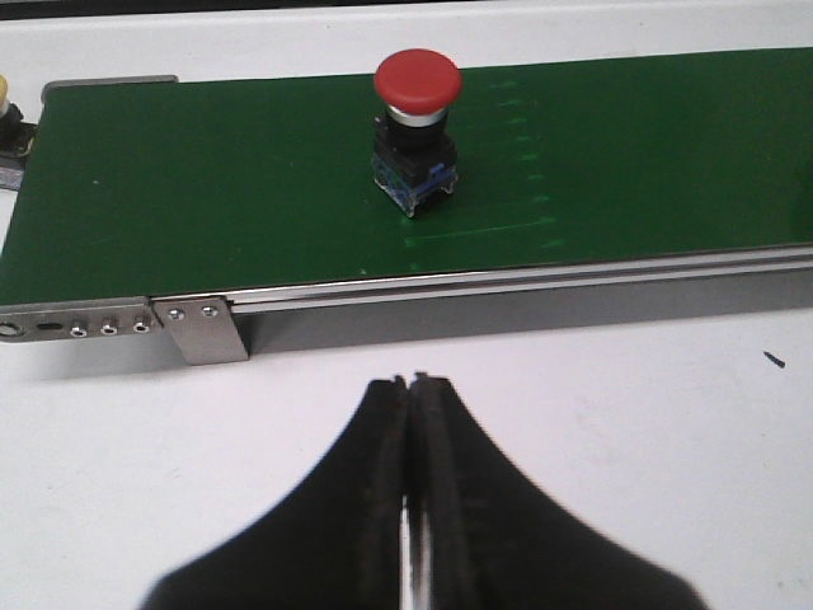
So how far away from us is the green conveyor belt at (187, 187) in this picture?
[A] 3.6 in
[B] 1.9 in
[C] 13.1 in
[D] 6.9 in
C
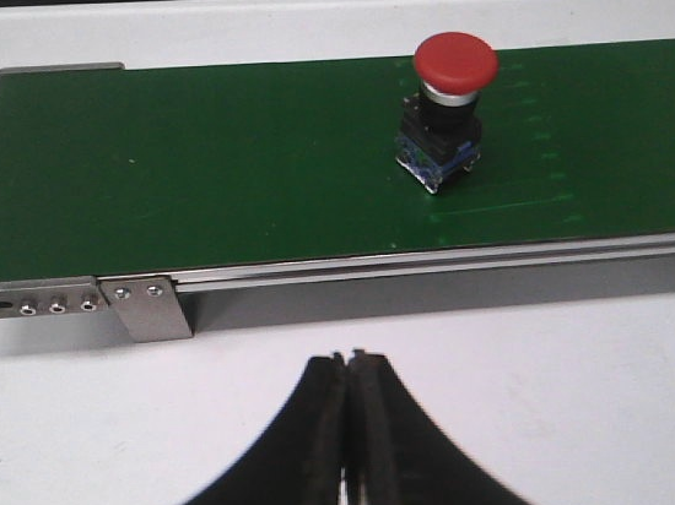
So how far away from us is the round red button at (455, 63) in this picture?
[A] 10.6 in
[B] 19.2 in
A
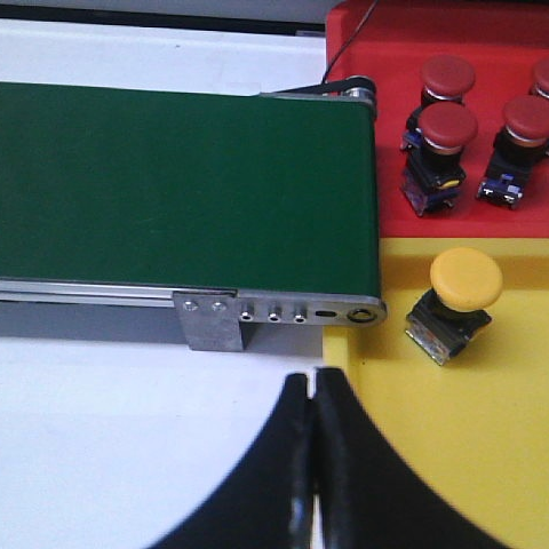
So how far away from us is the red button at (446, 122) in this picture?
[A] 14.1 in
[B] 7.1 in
A
